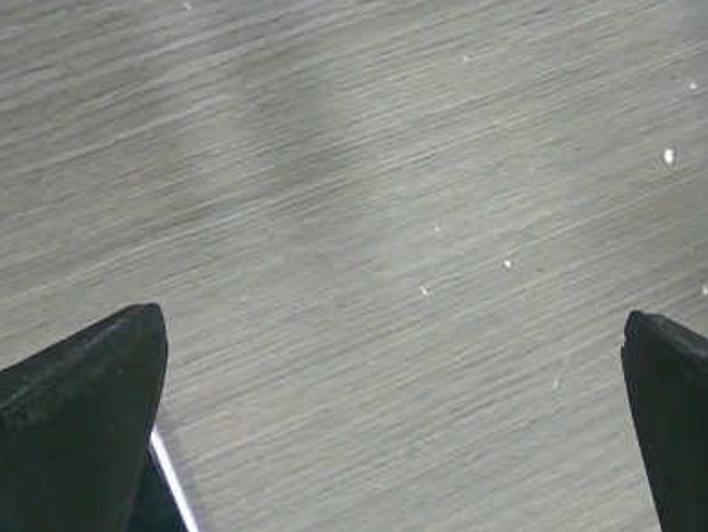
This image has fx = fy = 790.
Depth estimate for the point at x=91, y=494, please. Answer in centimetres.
It's 12 cm away.
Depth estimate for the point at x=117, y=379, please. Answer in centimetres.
It's 13 cm away.
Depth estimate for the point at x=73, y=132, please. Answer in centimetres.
It's 25 cm away.
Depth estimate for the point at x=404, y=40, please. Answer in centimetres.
It's 27 cm away.
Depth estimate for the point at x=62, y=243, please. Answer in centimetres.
It's 26 cm away.
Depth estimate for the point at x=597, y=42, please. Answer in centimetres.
It's 29 cm away.
